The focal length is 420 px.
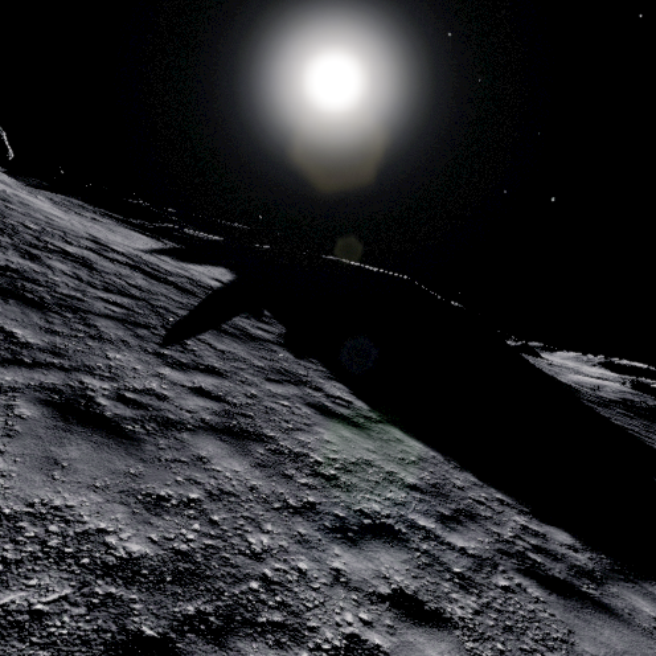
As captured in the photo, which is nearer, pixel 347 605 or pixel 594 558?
pixel 347 605

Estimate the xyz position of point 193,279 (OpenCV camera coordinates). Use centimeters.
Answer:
(-502, -186, 1621)

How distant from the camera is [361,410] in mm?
8830

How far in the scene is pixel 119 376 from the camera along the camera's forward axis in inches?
246

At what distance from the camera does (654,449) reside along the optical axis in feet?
63.3

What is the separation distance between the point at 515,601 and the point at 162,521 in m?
3.70

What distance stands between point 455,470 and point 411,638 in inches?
167

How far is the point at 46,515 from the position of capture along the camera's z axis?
3.53 m

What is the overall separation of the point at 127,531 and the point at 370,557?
2303mm

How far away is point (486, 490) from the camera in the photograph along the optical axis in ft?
23.8

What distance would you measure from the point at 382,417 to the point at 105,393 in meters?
5.26

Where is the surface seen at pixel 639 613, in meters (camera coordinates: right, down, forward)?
(3.83, 3.48, 5.26)

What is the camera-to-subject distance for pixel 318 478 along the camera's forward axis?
18.3 ft

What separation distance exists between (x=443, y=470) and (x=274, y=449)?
10.5 ft

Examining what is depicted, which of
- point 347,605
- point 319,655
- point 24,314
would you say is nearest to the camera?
point 319,655

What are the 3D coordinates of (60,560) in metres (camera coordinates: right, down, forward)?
(-1.85, 1.60, 3.21)

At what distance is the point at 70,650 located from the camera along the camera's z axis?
8.82ft

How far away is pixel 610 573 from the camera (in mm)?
5978

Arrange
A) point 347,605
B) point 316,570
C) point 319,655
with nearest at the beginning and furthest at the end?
point 319,655, point 347,605, point 316,570

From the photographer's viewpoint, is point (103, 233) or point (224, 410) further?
point (103, 233)

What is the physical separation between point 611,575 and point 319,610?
477 centimetres

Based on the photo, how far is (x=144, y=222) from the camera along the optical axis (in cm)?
3265

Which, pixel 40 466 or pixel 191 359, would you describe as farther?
pixel 191 359
